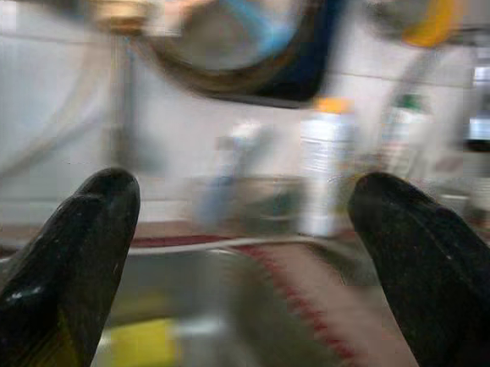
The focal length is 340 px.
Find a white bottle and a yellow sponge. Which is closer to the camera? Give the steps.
White bottle: pixel (327, 134), depth ≈ 53.5 cm
Yellow sponge: pixel (145, 343), depth ≈ 46.9 cm
Compare the depths: 46.9 < 53.5
Closer to the camera: yellow sponge
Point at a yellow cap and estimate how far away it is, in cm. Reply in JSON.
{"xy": [329, 105], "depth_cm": 55.0}
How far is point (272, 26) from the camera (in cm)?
46.7
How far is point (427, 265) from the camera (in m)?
0.069
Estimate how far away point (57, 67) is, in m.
0.482
